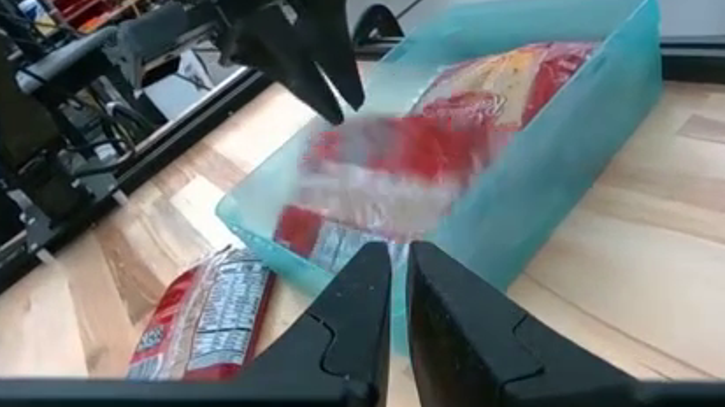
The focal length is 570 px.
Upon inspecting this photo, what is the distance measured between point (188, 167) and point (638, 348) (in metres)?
0.55

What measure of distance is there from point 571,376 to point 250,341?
31.3 centimetres

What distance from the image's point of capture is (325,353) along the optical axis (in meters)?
0.06

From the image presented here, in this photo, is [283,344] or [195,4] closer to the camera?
[283,344]

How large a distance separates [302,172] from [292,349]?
0.32m

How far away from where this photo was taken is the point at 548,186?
0.29 meters

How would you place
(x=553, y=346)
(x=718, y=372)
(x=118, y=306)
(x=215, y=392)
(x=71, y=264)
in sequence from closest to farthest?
(x=215, y=392)
(x=553, y=346)
(x=718, y=372)
(x=118, y=306)
(x=71, y=264)

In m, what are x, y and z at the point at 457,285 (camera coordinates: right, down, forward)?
(0.014, 0.012, 0.084)

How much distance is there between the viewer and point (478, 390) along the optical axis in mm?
65

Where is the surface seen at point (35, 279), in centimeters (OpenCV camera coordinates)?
(-37.9, 8.8, 65.1)

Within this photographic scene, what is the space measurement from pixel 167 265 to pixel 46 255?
0.26 metres

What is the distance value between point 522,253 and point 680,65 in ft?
0.56

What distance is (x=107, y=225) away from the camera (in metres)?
0.67

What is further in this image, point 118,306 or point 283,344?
point 118,306

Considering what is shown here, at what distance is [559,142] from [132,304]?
1.252 feet

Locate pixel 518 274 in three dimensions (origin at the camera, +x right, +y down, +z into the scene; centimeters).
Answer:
(8.3, 3.7, 30.6)

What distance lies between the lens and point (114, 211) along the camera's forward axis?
0.69m

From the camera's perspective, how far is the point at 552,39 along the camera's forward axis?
0.40m

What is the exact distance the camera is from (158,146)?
778mm

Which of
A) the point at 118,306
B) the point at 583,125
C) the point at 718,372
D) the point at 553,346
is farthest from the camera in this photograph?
the point at 118,306

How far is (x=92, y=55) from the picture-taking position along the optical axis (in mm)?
1167

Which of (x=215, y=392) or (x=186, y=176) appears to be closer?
(x=215, y=392)

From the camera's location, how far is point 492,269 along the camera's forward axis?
0.29 m
